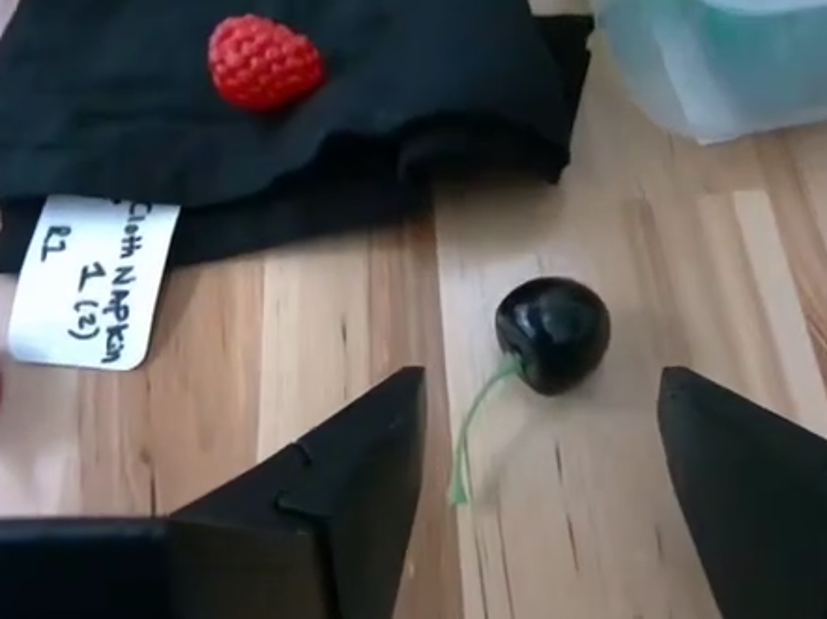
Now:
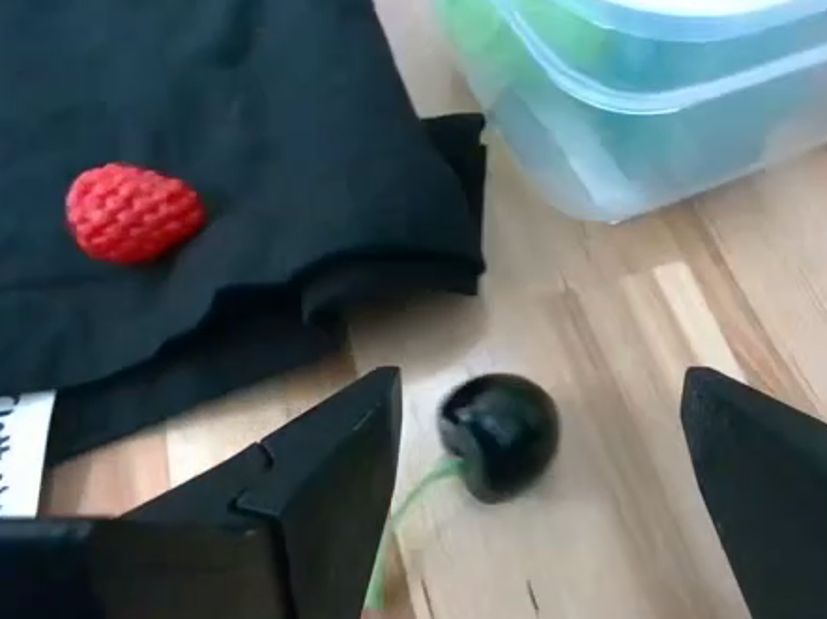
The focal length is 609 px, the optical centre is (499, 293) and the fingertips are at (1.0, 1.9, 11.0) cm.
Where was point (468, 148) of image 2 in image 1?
[573, 48]
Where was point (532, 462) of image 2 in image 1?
[584, 360]
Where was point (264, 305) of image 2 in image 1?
[364, 158]
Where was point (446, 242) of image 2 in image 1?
[535, 123]
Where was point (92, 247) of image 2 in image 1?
[225, 88]
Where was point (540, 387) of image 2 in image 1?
[596, 294]
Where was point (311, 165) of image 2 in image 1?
[424, 36]
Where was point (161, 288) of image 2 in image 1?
[278, 131]
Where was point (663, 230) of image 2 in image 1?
[751, 158]
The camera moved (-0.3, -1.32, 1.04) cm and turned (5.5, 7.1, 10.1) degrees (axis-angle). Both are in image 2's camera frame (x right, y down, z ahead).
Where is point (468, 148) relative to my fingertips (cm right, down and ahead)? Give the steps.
Same point in image 1: (573, 48)
Lens distortion: small
Without the rotation = (573, 48) rotated by (-5.5, -7.1, -10.1) degrees = (459, 112)
Shift in y = 112 - 148 = -36 px
Pixels from centre = 112 - 293 = -181 px
Depth = (focal length * move down - pixels from centre * move ahead) / shift = (609 * (-1.32) - (-181) * 1.04) / (-36) = (-803.88 - (-188.24)) / (-36) = -615.64 / (-36) = 17.1 cm
Right of the camera = (x - centre x) * depth / focal length = (468 - 499) * 17.1 / 609 = -0.9 cm
Down from the camera = (y - centre y) * depth / focal length = (148 - 293) * 17.1 / 609 = -4.1 cm
From the fingertips = (right, down, depth) - fingertips = (-0.9, -4.1, 17.1) - (1.0, 1.9, 11.0) = (-1.9, -6.0, 6.1) cm
Between the fingers? no
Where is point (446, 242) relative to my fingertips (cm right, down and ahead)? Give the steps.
Same point in image 1: (535, 123)
Lens distortion: small
Without the rotation = (535, 123) rotated by (-5.5, -7.1, -10.1) degrees = (435, 187)
Shift in y = 187 - 242 = -55 px
Pixels from centre = 187 - 293 = -106 px
Depth = (focal length * move down - pixels from centre * move ahead) / shift = (609 * (-1.32) - (-106) * 1.04) / (-55) = (-803.88 - (-110.24)) / (-55) = -693.64 / (-55) = 12.6 cm
Right of the camera = (x - centre x) * depth / focal length = (446 - 499) * 12.6 / 609 = -1.1 cm
Down from the camera = (y - centre y) * depth / focal length = (242 - 293) * 12.6 / 609 = -1.1 cm
From the fingertips = (right, down, depth) - fingertips = (-1.1, -1.1, 12.6) - (1.0, 1.9, 11.0) = (-2.1, -3.0, 1.6) cm
Between the fingers? no
